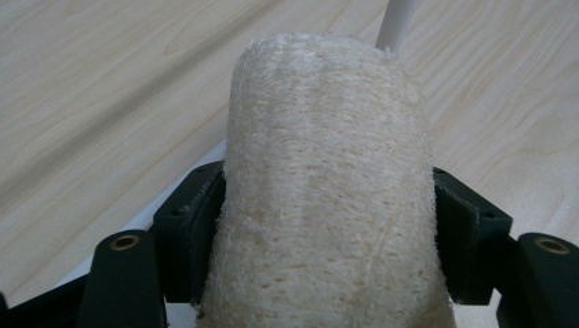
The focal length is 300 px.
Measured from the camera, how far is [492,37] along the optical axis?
163 millimetres

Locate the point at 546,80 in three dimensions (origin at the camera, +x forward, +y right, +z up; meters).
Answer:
(0.152, 0.131, 0.043)

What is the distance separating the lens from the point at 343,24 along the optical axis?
0.550ft

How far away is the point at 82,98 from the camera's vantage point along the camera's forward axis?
15.1cm

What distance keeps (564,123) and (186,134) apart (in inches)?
7.09

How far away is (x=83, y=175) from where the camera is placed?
0.439 feet

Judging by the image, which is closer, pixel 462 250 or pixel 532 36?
pixel 462 250

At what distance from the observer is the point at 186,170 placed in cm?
13.4

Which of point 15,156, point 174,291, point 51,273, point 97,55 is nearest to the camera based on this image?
point 174,291

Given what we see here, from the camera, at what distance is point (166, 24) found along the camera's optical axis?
6.71 inches

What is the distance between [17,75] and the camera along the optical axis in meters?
0.157

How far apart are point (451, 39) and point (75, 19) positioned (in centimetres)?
21.5

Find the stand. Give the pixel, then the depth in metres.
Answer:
(399, 22), 0.083 metres

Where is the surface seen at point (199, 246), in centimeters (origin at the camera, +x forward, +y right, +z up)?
(6.6, -2.0, -1.8)

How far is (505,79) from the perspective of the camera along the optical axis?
0.152 m

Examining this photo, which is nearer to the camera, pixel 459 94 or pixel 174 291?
pixel 174 291

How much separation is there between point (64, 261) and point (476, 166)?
180 mm

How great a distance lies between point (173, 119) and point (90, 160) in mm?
42
